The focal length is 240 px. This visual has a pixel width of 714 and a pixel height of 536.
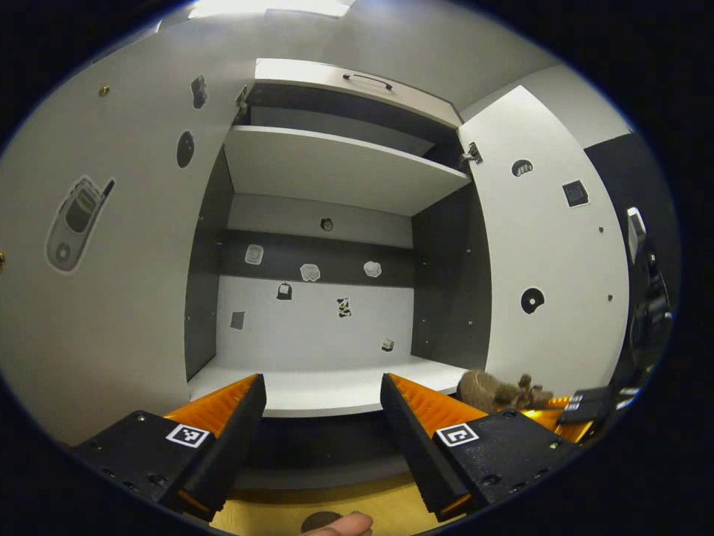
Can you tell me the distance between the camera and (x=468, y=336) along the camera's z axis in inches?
16.29

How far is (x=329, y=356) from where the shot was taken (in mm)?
526

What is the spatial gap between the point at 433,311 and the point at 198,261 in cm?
49.7

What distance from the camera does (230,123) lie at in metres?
0.256

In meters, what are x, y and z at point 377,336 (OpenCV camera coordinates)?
(0.055, 0.194, 0.573)

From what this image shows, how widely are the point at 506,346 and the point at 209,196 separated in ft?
1.785

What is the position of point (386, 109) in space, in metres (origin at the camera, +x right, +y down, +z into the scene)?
(0.080, -0.387, 0.407)

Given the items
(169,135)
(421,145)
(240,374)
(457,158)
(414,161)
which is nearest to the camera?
(169,135)

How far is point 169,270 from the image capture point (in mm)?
164

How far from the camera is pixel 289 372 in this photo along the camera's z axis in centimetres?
40.7

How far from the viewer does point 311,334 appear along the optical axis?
0.517 meters

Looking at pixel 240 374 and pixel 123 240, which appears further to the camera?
pixel 240 374

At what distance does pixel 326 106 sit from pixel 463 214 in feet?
1.279

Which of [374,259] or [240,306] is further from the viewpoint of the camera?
[374,259]

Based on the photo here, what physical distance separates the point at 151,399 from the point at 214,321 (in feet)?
1.168

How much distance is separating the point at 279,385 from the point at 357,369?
196 mm

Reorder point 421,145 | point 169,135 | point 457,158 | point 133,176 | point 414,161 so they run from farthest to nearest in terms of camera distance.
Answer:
1. point 421,145
2. point 457,158
3. point 414,161
4. point 169,135
5. point 133,176

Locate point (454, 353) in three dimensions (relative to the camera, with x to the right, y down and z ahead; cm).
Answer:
(21.1, 20.1, 44.4)

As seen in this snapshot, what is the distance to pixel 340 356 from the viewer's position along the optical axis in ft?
1.753

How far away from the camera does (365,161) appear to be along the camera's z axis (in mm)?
401

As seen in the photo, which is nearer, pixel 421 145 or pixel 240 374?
pixel 240 374

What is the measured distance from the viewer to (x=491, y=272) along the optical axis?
377 millimetres

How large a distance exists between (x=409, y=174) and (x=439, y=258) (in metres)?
0.226
